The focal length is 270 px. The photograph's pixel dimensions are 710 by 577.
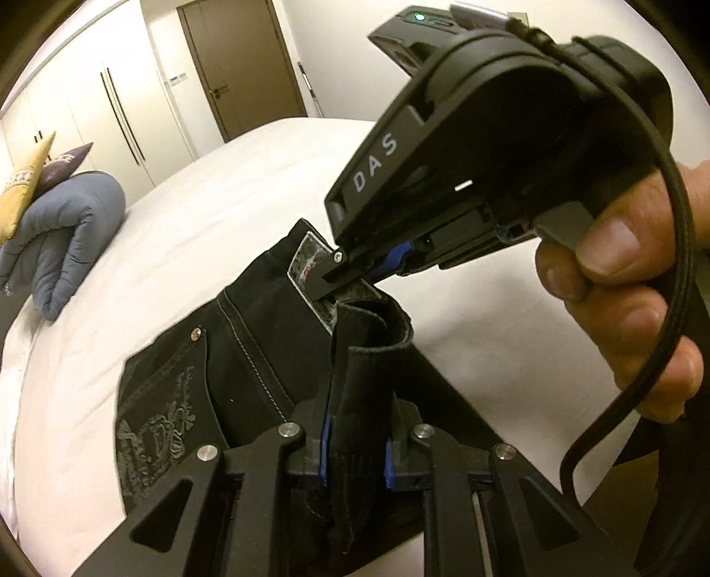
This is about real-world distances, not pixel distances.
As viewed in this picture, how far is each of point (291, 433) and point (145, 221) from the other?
86.6 centimetres

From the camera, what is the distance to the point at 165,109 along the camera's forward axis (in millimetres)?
1533

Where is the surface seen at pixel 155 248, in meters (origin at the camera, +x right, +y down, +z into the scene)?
(-0.439, -0.120, 0.480)

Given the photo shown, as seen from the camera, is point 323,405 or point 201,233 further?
point 201,233

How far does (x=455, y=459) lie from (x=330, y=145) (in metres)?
0.703

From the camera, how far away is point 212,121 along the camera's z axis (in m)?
1.945

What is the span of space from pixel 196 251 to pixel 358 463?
1.545ft

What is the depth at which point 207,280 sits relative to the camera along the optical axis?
0.364 metres

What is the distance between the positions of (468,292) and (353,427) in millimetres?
192

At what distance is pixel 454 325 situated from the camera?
0.695ft

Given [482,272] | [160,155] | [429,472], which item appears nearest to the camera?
[429,472]

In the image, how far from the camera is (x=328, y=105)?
211.6 centimetres

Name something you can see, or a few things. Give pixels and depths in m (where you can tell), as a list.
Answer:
- rolled blue duvet (58, 235)
- white bed (199, 239): 0.452 m

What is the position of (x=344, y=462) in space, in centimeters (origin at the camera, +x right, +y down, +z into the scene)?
(-0.3, 5.1, 7.7)

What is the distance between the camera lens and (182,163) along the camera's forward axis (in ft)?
6.522

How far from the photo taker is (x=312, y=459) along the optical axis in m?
0.068

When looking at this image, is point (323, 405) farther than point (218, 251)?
No

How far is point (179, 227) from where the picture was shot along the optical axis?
515 mm
